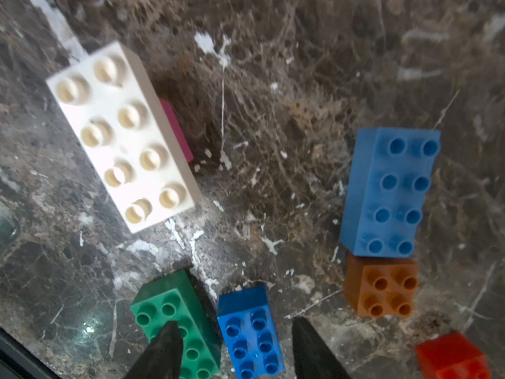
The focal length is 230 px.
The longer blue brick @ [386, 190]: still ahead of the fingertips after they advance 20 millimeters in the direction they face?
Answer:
yes
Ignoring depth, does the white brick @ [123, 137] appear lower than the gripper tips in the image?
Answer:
no
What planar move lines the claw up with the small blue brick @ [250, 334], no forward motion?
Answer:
8 millimeters to the right and 41 millimeters down
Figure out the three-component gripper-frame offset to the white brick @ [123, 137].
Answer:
45 millimeters to the left, 69 millimeters up and 28 millimeters forward
